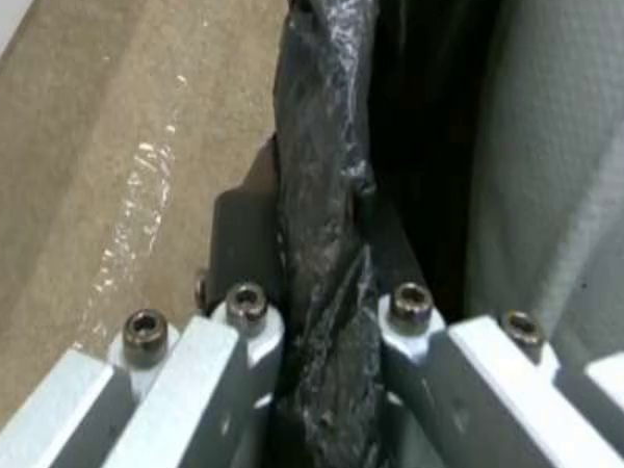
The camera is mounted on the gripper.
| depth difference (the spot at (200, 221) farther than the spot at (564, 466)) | 51.3 cm. |
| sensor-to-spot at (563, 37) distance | 14.5 cm. |
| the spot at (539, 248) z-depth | 15.8 cm. |
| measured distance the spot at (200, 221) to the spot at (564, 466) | 53.8 cm. |
